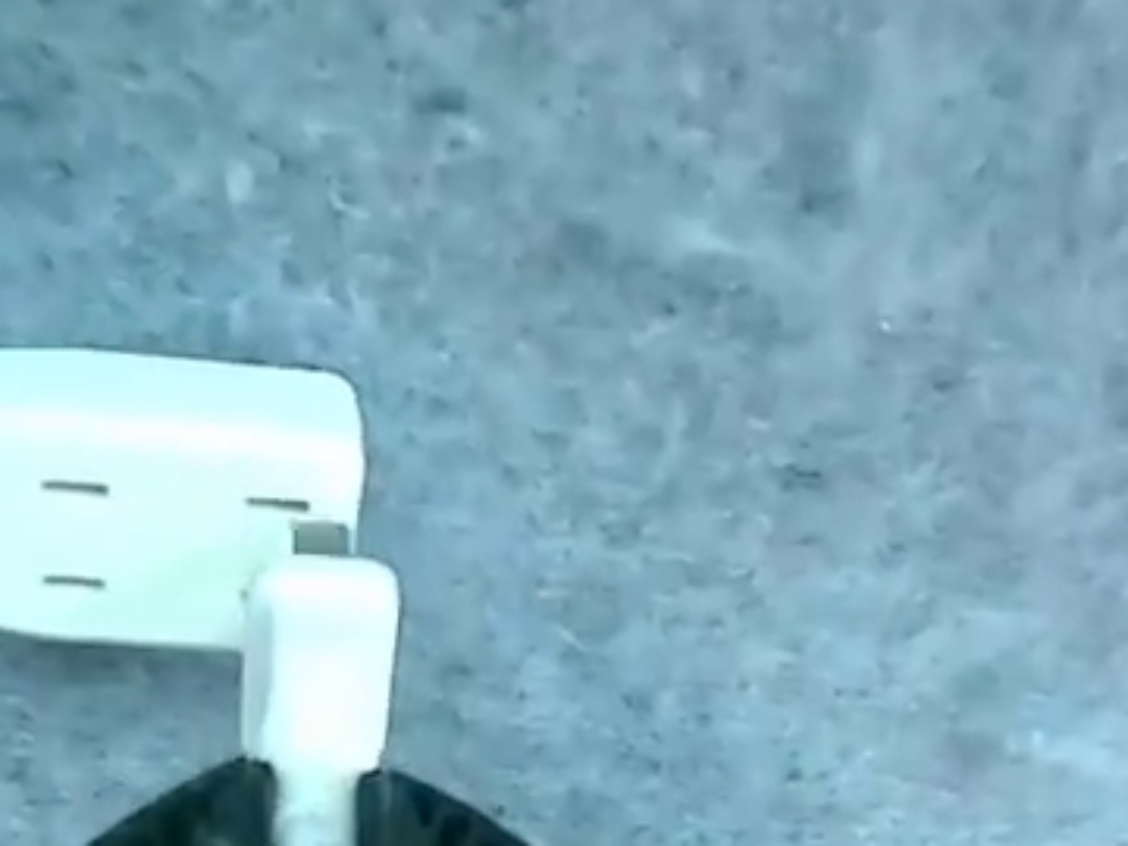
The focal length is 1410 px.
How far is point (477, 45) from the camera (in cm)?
14.8
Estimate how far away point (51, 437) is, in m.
0.151
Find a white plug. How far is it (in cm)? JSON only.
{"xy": [76, 493], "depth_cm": 15.4}
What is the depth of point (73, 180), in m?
0.153
